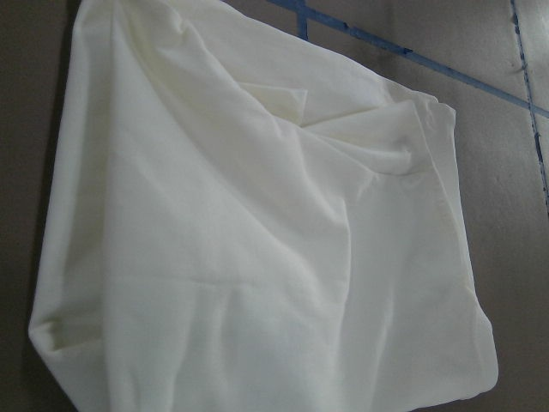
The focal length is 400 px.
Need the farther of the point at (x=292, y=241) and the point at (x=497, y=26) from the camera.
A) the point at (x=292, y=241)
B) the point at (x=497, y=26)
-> B
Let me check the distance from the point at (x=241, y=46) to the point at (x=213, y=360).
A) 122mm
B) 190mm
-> B
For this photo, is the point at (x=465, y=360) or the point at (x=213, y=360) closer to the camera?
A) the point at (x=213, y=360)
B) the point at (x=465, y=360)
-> A
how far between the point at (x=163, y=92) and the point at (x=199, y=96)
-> 20mm
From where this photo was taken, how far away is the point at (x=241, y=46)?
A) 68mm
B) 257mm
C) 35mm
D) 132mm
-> B
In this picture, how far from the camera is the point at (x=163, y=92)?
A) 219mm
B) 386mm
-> A
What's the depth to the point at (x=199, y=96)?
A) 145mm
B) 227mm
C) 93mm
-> B
